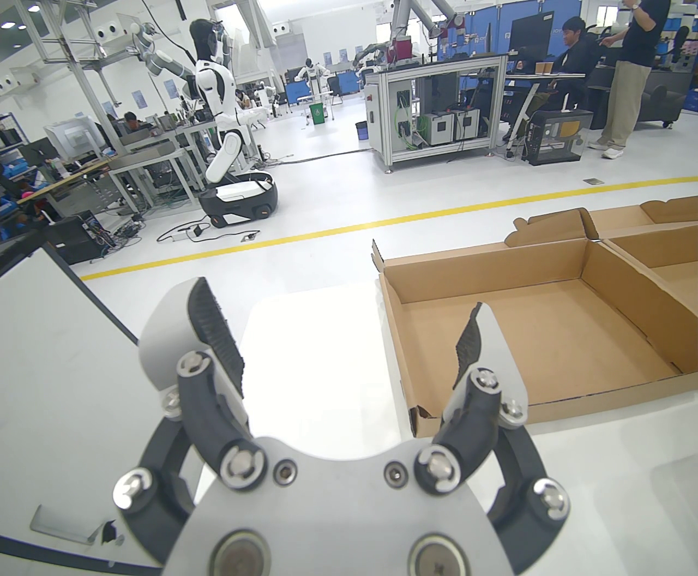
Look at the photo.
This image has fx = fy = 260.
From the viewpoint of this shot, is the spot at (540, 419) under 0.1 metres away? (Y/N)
N.
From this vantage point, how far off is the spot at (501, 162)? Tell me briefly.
The depth is 2.63 metres.
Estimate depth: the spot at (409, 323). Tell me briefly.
Somewhere near 0.39 metres.
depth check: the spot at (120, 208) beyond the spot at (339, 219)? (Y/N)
Y.
